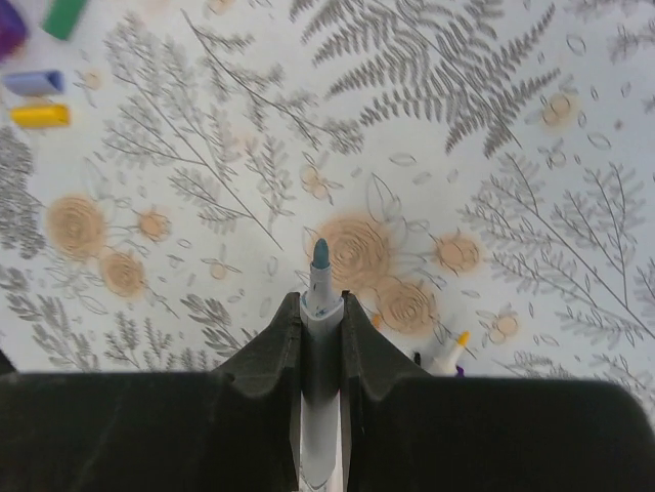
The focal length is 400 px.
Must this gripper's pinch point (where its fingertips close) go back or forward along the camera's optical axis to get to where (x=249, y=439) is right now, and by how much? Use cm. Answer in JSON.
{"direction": "back", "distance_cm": 9.6}

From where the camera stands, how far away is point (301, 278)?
22.4cm

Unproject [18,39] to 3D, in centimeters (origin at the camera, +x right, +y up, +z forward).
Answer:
(-18.0, 12.2, 23.2)

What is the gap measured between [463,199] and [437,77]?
0.199 ft

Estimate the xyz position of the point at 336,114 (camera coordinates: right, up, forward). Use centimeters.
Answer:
(0.4, 7.0, 20.7)

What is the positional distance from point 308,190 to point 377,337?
0.424 feet

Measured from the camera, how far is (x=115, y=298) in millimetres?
250

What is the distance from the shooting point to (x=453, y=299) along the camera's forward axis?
20.9cm

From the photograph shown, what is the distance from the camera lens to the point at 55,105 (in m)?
0.236

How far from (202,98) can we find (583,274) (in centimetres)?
21.7

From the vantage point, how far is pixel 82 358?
0.858 ft

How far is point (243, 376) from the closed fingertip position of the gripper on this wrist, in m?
0.076

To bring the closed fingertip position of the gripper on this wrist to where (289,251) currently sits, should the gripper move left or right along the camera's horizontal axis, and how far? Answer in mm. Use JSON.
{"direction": "left", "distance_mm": 20}

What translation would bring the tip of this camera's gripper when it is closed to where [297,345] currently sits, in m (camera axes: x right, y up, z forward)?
(-0.006, -0.003, -0.054)

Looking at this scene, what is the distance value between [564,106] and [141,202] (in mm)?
229

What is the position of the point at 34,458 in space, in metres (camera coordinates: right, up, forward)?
(-0.023, -0.016, 0.031)

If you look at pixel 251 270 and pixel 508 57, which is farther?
pixel 251 270

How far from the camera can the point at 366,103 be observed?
0.666ft

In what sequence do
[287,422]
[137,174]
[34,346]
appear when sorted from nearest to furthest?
[287,422], [137,174], [34,346]

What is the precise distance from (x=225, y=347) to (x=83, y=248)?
0.359 ft

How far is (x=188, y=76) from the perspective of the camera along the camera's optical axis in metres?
0.219

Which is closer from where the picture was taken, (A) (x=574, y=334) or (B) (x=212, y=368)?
(A) (x=574, y=334)

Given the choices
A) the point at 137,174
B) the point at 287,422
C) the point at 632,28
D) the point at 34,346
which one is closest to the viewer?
the point at 287,422

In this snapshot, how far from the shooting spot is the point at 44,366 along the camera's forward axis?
0.269m

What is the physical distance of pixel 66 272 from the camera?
25.4 cm

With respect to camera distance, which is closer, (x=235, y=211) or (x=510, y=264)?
(x=510, y=264)
